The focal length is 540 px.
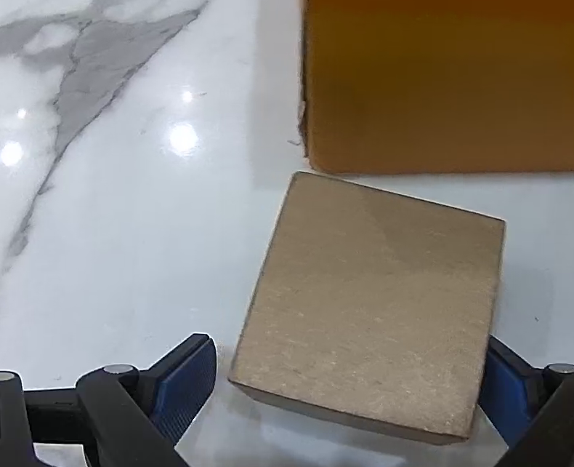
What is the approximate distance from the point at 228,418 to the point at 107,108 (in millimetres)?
127

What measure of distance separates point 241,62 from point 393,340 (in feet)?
0.449

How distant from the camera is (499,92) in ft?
0.453

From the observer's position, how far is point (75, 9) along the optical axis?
23.1cm

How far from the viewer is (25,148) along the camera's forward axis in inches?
7.85

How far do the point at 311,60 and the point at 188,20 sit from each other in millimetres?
115

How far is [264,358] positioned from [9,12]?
22.9cm

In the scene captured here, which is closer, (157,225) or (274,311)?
(274,311)

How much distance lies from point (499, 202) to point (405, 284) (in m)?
0.077

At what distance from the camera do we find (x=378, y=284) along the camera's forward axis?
0.398 feet

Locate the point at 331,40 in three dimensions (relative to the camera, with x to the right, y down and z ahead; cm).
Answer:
(1.0, -4.6, 12.4)

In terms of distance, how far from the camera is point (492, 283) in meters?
0.118

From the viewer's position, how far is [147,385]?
107 mm

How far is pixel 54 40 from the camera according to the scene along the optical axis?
0.224 metres

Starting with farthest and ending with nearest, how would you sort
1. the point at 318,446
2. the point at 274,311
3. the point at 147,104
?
the point at 147,104 → the point at 318,446 → the point at 274,311

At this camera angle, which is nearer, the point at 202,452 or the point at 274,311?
the point at 274,311

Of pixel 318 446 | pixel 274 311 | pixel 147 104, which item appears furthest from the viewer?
pixel 147 104

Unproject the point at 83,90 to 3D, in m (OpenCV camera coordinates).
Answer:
(-0.085, -0.058, 0.209)

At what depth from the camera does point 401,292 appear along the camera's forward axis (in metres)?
0.120

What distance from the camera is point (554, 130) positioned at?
0.505ft

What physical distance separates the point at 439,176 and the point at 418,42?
69mm

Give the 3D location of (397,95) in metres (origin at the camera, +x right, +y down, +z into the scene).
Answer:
(0.030, -0.037, 0.142)

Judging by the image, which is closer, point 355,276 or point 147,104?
point 355,276
